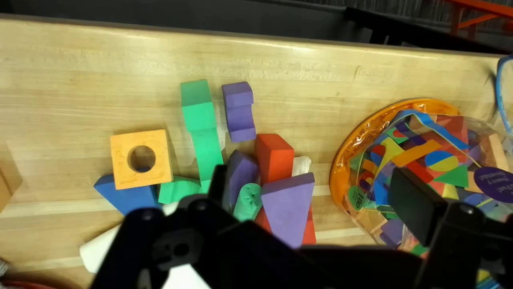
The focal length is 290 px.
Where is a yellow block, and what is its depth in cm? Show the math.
Position in the image: (129, 179)
Edges: (112, 163), (169, 155)
Span in the image = √((169 - 112)² + (163 - 155)²) = 58 px
Real span ≈ 7.5 cm
Distance from the camera = focal length · real span / span in the image = 290 · 7.5 / 58 = 37.5 cm
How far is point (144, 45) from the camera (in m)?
0.365
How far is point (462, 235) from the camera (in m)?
0.092
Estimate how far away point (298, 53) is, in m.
0.420
